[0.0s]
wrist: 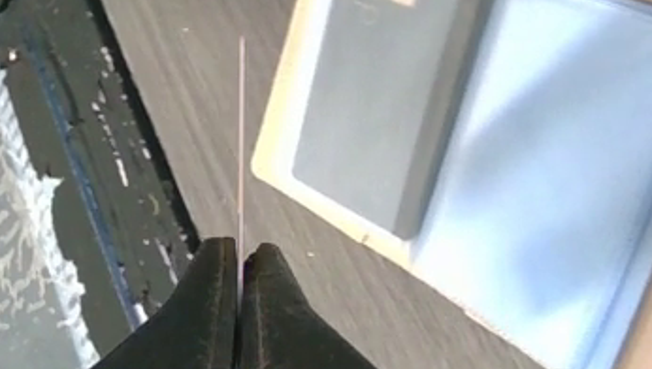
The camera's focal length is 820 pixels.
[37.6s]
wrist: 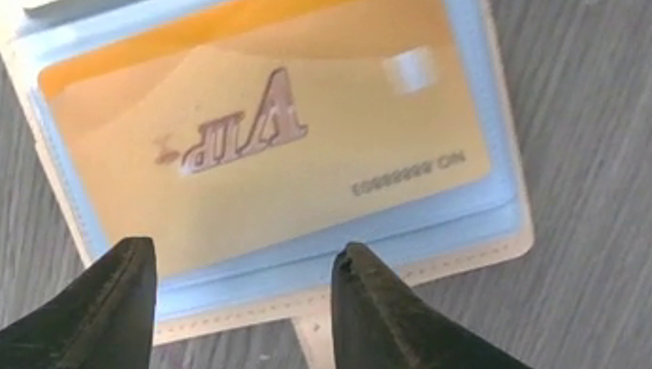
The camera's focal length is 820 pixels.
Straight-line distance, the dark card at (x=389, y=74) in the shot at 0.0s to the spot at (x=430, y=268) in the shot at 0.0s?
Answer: around 6.1 cm
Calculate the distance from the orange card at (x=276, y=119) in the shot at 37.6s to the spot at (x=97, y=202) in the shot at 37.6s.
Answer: around 4.4 cm
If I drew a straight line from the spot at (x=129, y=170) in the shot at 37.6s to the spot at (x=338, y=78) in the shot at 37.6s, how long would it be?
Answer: around 4.9 cm
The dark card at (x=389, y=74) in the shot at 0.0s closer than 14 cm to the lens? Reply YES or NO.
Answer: NO
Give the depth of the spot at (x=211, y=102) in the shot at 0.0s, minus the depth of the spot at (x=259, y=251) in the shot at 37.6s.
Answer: 15.2 cm
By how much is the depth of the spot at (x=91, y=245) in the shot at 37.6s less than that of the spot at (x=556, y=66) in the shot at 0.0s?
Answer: 3.1 cm
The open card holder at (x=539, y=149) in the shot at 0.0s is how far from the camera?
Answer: around 22.2 cm
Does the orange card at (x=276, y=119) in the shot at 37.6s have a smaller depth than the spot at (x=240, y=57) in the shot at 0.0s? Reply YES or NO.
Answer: YES
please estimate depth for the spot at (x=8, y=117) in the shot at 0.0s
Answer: around 47.3 cm
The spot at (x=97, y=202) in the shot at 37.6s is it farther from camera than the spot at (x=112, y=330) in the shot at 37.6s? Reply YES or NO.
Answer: YES
